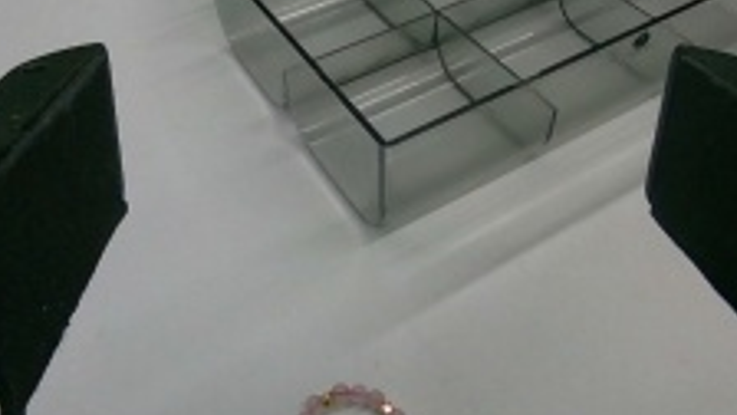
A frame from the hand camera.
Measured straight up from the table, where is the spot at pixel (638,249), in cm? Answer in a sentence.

Measured up from the table, the spot at pixel (638,249) is at 0.0 cm.

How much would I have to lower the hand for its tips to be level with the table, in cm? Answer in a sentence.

The tool tip's height over the table is 10.6 cm.

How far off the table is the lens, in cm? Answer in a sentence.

The camera is 17.7 cm above the table.

